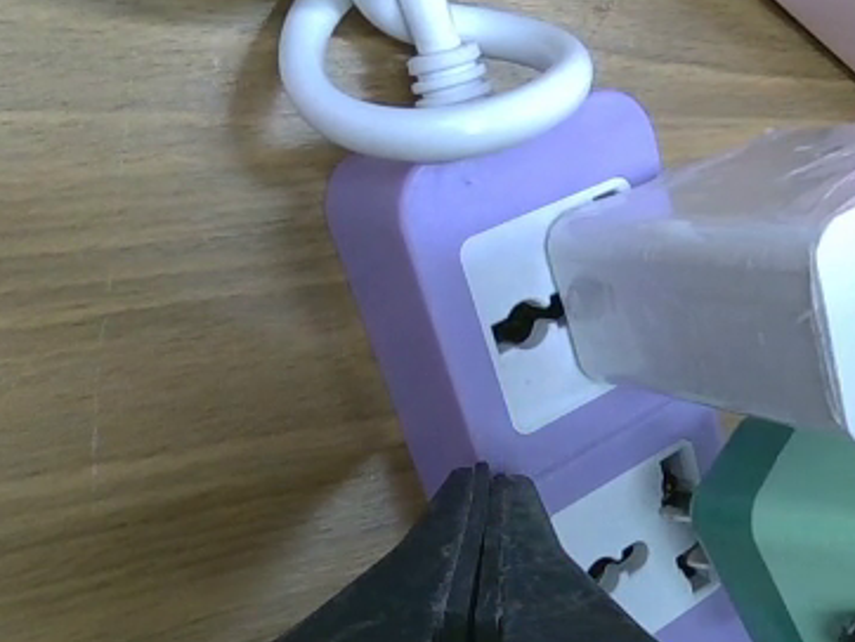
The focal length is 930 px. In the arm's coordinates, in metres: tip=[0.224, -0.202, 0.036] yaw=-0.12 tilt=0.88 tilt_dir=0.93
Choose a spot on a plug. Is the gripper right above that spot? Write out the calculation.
Plug: pixel (830, 529)
Going straight down, the gripper lands at: (413, 453)
Error right in the image ≈ 0.030 m
Error up in the image ≈ 0.000 m
Image right, in the arm's axes = (cos(yaw), sin(yaw)) = (cos(-0.12), sin(-0.12)) = (0.993, -0.120)
Image up, in the arm's axes = (-sin(yaw), cos(yaw)) = (0.120, 0.993)
Move = error right × image right + error up × image up = 0.030 × (0.993, -0.120) + 0.000 × (0.120, 0.993) = (0.030, -0.004) m
New position = tip + move = (0.224, -0.202) + (0.030, -0.004) = (0.254, -0.206) m
Length of the move = √(0.030² + (-0.004)²) = 0.030 m
Lined up (within 0.02 m)? 0.030 ≥ 0.02, so no
